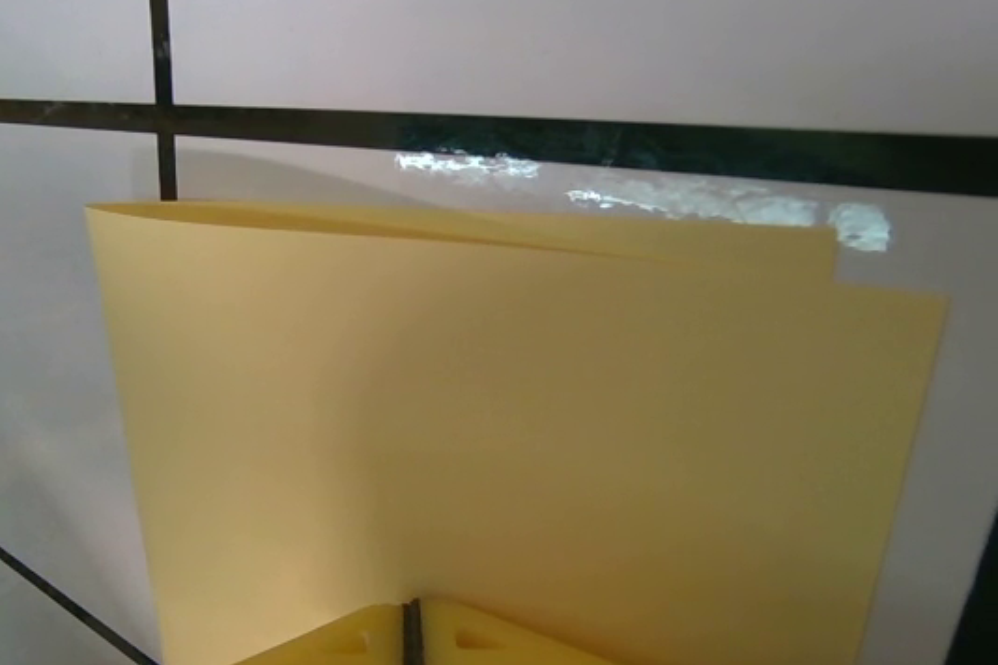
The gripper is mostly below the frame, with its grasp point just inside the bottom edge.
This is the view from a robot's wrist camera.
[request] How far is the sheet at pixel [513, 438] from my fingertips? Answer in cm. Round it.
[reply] 3
